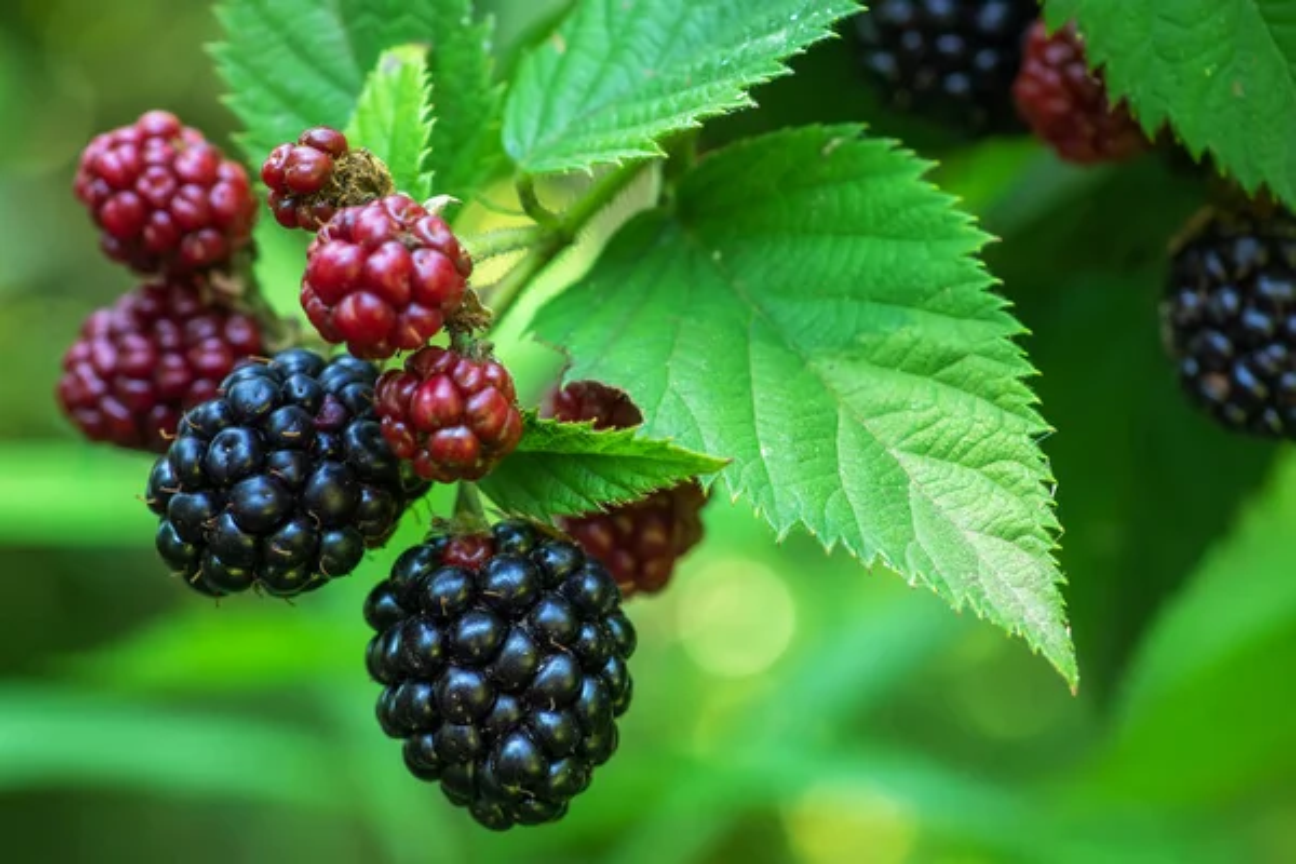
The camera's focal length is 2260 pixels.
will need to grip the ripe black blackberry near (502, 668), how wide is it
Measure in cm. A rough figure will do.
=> Probably around 2 centimeters.
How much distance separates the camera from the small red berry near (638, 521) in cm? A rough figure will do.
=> Around 19 centimeters.
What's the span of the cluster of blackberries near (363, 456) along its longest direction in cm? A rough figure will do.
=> I'd put the cluster of blackberries near (363, 456) at 6 centimeters.
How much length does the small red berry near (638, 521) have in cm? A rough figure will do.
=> close to 2 centimeters
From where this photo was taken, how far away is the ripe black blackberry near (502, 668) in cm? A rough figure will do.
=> I'd estimate 17 centimeters.
